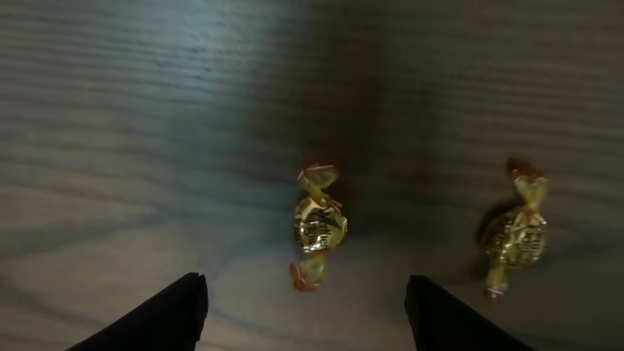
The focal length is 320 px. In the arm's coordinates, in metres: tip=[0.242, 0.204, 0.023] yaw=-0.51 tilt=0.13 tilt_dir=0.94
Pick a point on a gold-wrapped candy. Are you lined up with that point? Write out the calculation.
Gold-wrapped candy: at (319, 218)
Going straight down, the gripper lands at: (311, 231)
Gap right in the picture: about 0.003 m
Gap up in the picture: about 0.005 m
Picture right, in the arm's axes = (cos(yaw), sin(yaw)) = (cos(-0.51), sin(-0.51)) = (0.873, -0.488)
Picture up, in the arm's axes = (-sin(yaw), cos(yaw)) = (0.488, 0.873)
Move = gap right * picture right + gap up * picture up = 0.003 * (0.873, -0.488) + 0.005 * (0.488, 0.873) = (0.005, 0.003) m
Target = tip + move = (0.242, 0.204) + (0.005, 0.003) = (0.247, 0.207) m
Length of the move = sqrt(0.005^2 + 0.003^2) = 0.006 m
Lined up (within 0.02 m)? 0.006 < 0.02, so yes
